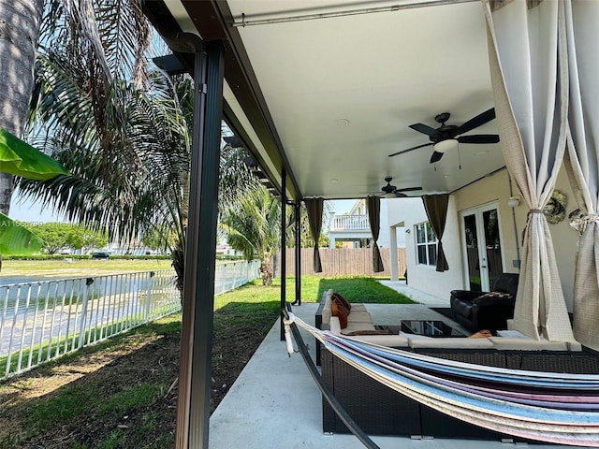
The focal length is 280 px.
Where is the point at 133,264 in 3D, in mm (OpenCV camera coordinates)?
(-8630, 2066, 14383)

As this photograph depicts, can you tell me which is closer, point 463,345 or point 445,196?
point 463,345

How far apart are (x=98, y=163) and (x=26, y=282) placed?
1.68 meters

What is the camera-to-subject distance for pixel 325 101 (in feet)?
9.40

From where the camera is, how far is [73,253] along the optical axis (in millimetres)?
12312

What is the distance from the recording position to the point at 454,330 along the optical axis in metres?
4.46

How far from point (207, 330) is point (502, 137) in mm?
1989

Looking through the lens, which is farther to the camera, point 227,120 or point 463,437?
point 227,120

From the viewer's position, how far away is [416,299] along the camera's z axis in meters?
7.72

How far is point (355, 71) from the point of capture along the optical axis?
2.38m

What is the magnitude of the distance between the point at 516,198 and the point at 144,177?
5.98 m

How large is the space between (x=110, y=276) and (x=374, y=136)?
15.3ft

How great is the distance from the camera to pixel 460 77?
249cm

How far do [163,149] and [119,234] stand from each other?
150cm

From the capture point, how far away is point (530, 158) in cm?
151

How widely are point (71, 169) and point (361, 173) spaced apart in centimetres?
465

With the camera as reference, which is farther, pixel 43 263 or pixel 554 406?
pixel 43 263

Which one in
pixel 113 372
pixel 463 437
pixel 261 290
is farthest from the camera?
pixel 261 290

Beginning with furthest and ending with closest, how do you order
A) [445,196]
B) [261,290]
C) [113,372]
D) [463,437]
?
[261,290] > [445,196] > [113,372] > [463,437]

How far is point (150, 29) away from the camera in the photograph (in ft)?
8.79

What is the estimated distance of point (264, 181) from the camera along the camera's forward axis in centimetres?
558

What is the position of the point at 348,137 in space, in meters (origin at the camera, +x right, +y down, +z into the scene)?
(0.68, -1.19, 3.80)

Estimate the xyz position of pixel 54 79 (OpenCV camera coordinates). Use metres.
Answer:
(-2.55, -1.51, 2.88)
